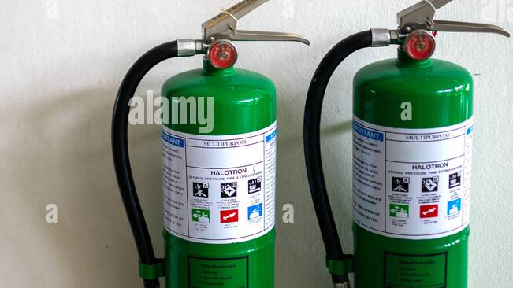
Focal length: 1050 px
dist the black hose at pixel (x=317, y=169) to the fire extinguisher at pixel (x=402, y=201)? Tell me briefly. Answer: Just about 0.13 m.
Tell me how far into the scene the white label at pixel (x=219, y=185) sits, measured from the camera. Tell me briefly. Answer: 1.35 m or so.
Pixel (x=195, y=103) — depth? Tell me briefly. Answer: Close to 1.33 m.
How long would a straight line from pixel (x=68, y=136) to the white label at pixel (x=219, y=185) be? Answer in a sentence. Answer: It's about 0.27 m.
